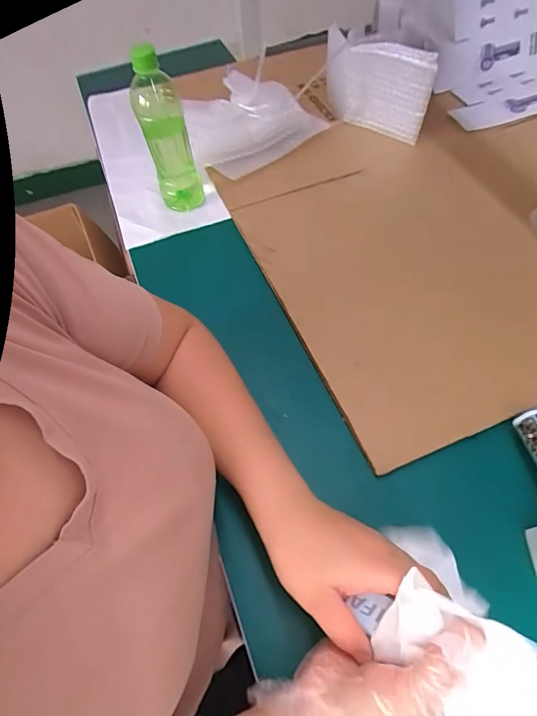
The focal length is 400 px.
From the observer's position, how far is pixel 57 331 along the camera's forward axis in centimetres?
25.5

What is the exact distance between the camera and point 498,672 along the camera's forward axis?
0.233 metres

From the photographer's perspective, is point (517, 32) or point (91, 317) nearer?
point (91, 317)

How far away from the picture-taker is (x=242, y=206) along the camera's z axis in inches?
24.36

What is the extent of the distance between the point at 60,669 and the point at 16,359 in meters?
0.157

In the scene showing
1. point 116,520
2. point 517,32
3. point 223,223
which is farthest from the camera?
point 517,32

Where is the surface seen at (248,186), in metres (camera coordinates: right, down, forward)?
(-0.032, -0.270, 0.629)

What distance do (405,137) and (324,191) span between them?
0.572 ft

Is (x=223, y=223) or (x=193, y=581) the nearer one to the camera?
(x=193, y=581)

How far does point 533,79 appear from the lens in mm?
687

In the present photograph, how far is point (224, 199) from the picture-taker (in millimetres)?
638

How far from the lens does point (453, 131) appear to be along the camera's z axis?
658 mm

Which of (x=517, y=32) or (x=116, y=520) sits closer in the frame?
(x=116, y=520)

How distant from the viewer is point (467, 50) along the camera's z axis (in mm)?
665

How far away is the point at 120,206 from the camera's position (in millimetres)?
644

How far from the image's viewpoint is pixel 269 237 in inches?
24.01

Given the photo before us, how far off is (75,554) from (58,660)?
0.153 feet

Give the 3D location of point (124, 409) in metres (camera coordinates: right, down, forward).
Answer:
(-0.094, 0.034, 0.260)

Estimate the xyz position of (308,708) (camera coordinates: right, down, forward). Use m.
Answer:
(0.024, 0.209, 0.237)

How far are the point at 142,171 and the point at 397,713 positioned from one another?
2.416 feet

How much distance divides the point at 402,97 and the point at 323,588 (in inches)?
25.64

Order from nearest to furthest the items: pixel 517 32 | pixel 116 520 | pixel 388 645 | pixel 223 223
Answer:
pixel 116 520 → pixel 388 645 → pixel 223 223 → pixel 517 32

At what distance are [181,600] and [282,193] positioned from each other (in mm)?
546
